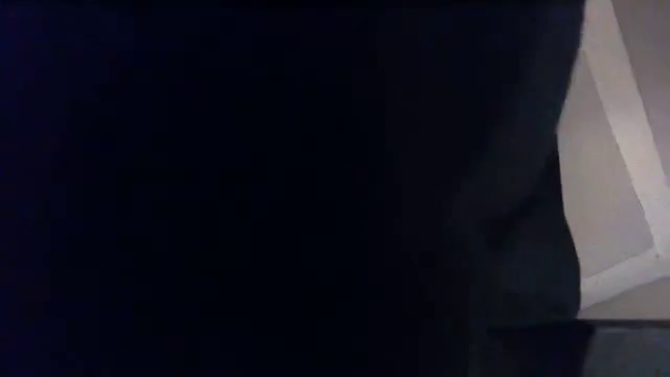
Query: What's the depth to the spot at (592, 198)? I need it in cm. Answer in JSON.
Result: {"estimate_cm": 16}
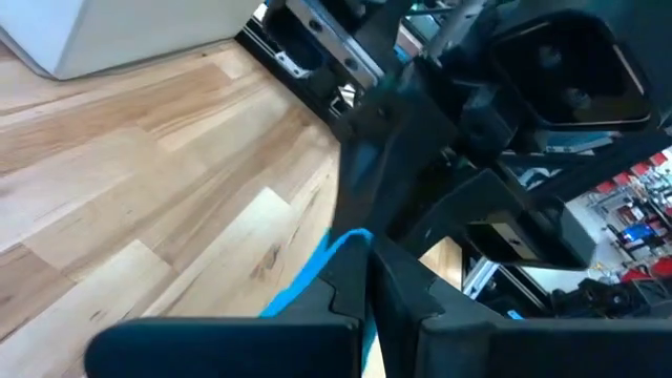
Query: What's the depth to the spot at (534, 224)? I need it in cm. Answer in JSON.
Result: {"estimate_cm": 16}
